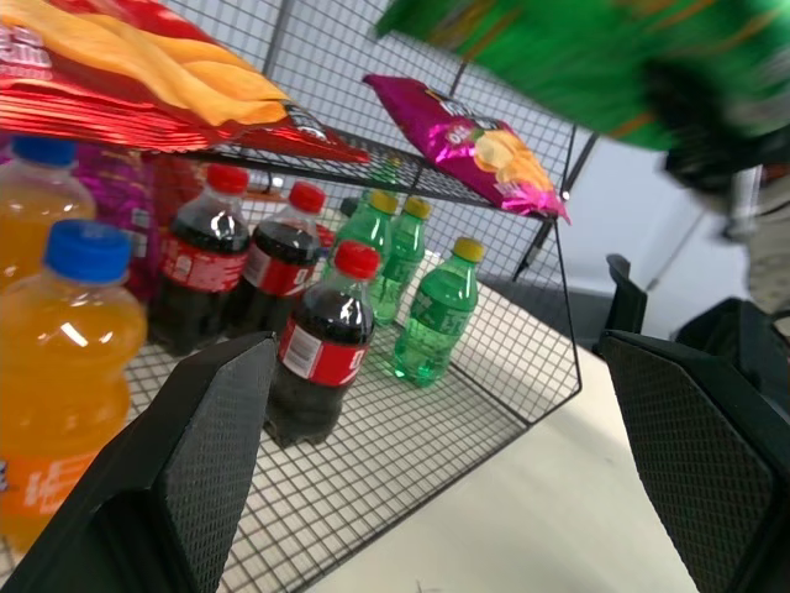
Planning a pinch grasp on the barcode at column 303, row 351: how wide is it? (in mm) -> 22
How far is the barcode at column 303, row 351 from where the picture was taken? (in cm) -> 32.1
